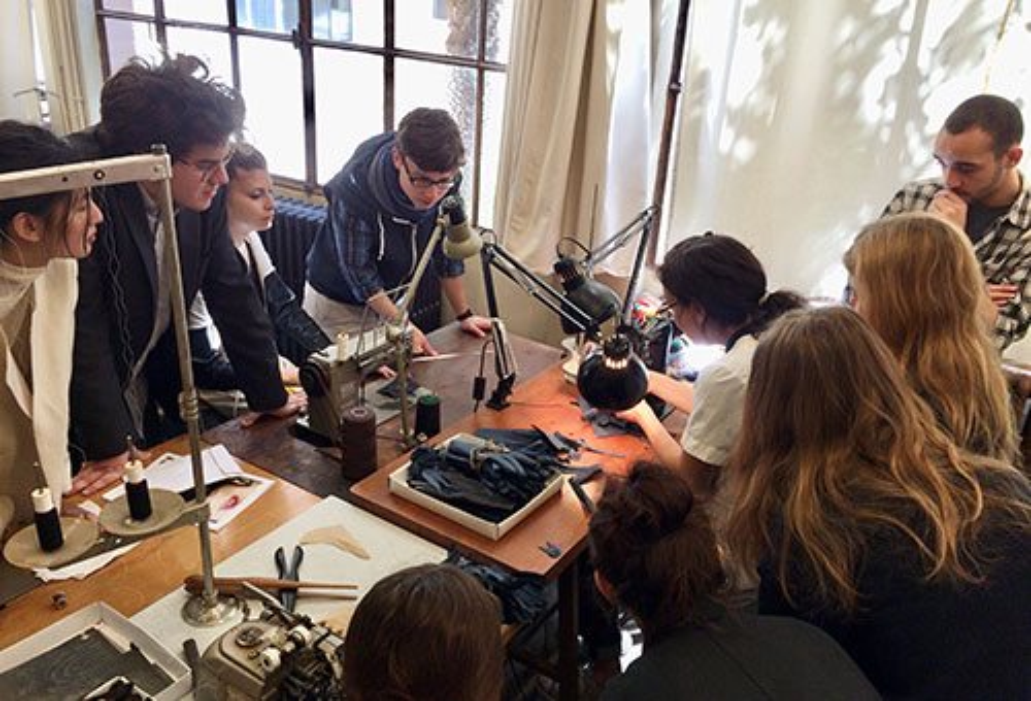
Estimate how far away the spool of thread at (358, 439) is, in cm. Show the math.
Edge pixels: (356, 406), (358, 481)
Real span ≈ 16.0 cm
Span in pixels = √((358 - 356)² + (481 - 406)²) = 75 px
Focal length ≈ 840 px
Depth = focal length · real span / span in pixels = 840 · 16.0 / 75 = 179.2 cm
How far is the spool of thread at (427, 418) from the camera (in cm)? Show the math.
Edge pixels: (429, 393), (426, 438)
Real span ≈ 10.5 cm
Span in pixels = √((429 - 426)² + (438 - 393)²) = 45 px
Depth = focal length · real span / span in pixels = 840 · 10.5 / 45 = 196.0 cm
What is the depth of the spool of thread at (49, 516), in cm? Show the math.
Edge pixels: (40, 487), (53, 552)
Real span ≈ 7.8 cm
Span in pixels = √((53 - 40)² + (552 - 487)²) = 66 px
Depth = focal length · real span / span in pixels = 840 · 7.8 / 66 = 99.3 cm
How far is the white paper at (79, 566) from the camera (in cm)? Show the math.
Edge pixels: (33, 572), (140, 542)
Real span ≈ 19.0 cm
Span in pixels = √((140 - 33)² + (572 - 542)²) = 111 px
Depth = focal length · real span / span in pixels = 840 · 19.0 / 111 = 143.8 cm
